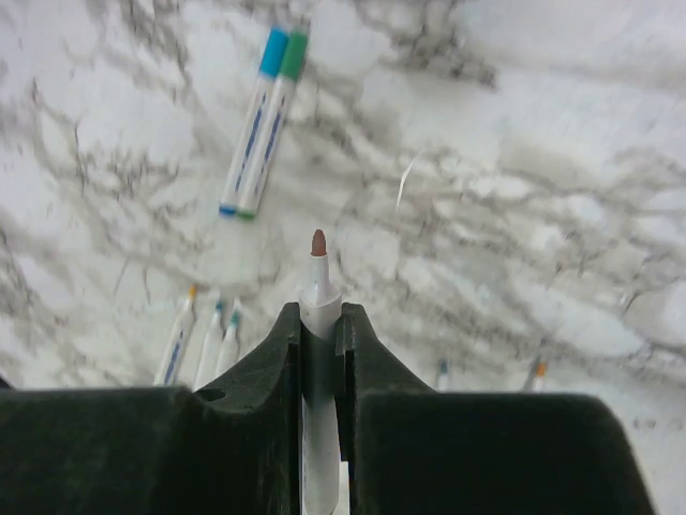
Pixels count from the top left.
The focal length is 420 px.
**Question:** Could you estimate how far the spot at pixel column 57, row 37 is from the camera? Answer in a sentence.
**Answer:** The camera is separated from the spot at pixel column 57, row 37 by 31.5 cm.

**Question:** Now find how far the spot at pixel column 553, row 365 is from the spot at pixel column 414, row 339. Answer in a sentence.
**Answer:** The estimated distance from the spot at pixel column 553, row 365 to the spot at pixel column 414, row 339 is 8.0 cm.

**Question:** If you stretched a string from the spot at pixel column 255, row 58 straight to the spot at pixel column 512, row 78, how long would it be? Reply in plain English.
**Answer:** Straight-line distance, the spot at pixel column 255, row 58 to the spot at pixel column 512, row 78: 16.2 cm.

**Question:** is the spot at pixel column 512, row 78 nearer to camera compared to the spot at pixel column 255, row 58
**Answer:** yes

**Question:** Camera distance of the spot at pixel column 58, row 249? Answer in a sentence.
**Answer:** The range from the camera to the spot at pixel column 58, row 249 is 32.3 cm.

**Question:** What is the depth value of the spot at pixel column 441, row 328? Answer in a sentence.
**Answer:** The spot at pixel column 441, row 328 lies at roughly 25.4 cm from the camera.

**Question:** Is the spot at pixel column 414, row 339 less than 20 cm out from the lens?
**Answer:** no

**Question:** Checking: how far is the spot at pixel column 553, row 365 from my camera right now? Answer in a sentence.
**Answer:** From the lens, the spot at pixel column 553, row 365 is about 23.9 cm away.

